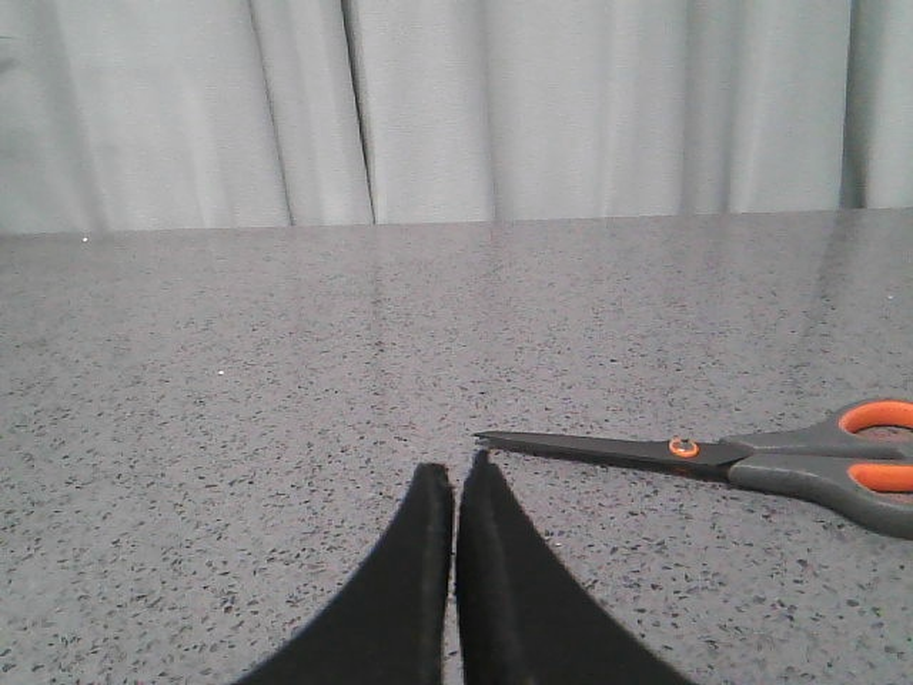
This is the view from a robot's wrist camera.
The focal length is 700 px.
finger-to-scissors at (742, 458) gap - 0.186 meters
